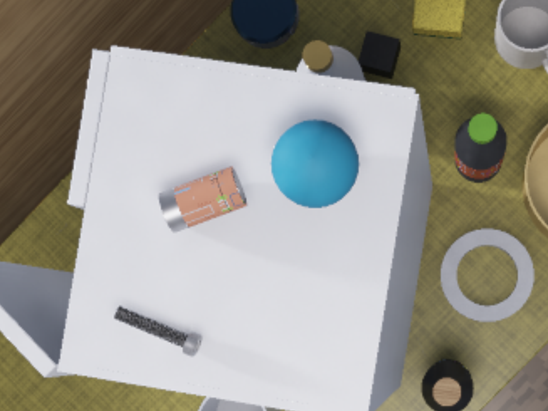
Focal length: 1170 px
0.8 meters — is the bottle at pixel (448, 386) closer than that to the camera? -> no
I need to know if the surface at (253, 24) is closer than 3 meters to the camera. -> yes
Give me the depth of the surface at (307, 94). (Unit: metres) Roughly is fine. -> 0.9
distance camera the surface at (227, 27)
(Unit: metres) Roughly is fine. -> 1.5
